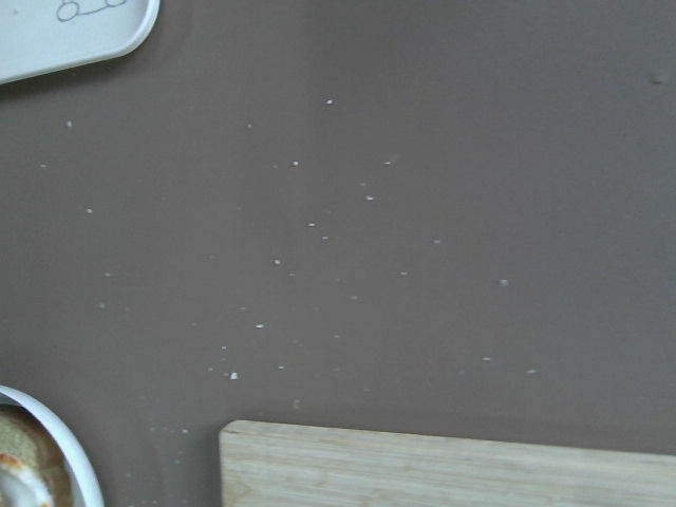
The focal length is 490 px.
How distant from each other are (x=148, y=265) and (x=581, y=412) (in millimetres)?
268

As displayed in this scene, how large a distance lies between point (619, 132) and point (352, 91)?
0.446 ft

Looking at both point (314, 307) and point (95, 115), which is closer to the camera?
point (314, 307)

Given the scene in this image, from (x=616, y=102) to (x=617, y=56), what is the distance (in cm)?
2.2

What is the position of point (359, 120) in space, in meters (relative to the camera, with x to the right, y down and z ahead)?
(0.011, -0.073, 0.271)

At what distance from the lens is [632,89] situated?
0.747 feet

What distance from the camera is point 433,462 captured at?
0.818 ft

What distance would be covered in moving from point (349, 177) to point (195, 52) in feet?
0.42

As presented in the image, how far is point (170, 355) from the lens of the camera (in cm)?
32.0

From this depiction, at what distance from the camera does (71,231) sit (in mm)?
343

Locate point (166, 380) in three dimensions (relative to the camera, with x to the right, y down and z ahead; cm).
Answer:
(-11.4, 8.5, 32.2)

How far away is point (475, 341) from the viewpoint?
25.6 centimetres

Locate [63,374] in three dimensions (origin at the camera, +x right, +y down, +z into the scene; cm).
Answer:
(-19.8, 8.8, 35.1)

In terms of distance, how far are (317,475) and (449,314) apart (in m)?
0.12

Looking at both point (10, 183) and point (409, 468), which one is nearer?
point (409, 468)

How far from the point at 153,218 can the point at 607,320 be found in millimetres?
270

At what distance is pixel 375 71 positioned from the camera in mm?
267

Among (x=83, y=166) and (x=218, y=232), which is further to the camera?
(x=83, y=166)

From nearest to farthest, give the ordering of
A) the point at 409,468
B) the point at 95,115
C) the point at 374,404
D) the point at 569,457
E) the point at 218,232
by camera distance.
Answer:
1. the point at 569,457
2. the point at 409,468
3. the point at 374,404
4. the point at 218,232
5. the point at 95,115

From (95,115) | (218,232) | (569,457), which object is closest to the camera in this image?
(569,457)

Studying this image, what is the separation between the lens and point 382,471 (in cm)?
25.8

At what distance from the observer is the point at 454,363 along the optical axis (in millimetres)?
260

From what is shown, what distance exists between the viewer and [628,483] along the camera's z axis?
22.1 cm
